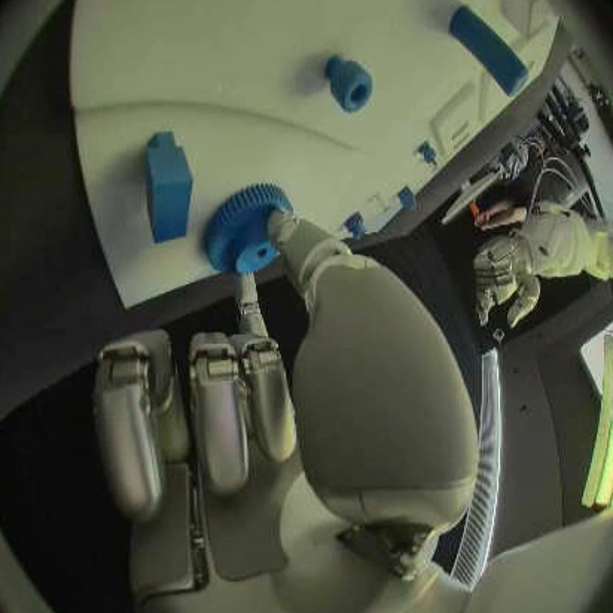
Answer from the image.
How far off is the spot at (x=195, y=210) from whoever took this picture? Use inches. approximately 3.4 in
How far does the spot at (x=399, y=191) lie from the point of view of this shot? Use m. approximately 0.242 m
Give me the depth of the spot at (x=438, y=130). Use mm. approximately 135 mm
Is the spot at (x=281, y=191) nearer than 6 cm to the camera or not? no
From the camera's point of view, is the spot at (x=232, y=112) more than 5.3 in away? no
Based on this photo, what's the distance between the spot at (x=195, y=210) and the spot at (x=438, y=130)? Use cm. approximately 20.4 cm
